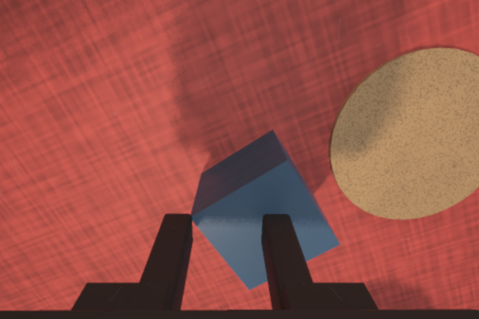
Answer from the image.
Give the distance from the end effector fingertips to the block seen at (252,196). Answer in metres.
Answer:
Estimated at 0.017 m.
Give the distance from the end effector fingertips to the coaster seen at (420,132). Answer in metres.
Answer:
Estimated at 0.120 m.
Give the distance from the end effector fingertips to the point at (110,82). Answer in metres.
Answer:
Estimated at 0.099 m.
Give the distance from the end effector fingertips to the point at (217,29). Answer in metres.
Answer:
Estimated at 0.097 m.
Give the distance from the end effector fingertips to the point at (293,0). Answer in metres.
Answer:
Estimated at 0.112 m.
